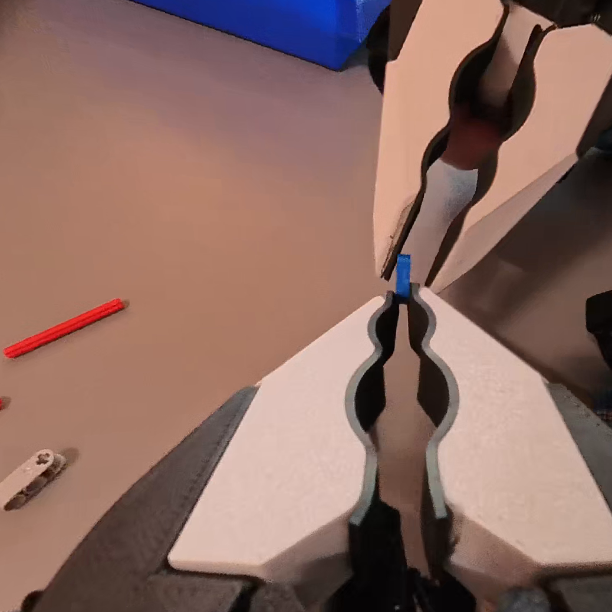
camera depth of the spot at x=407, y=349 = 0.21 m
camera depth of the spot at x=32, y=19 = 0.38 m
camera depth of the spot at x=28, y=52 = 0.36 m
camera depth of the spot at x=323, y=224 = 0.26 m
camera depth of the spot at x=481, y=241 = 0.14 m
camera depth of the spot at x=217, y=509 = 0.07 m
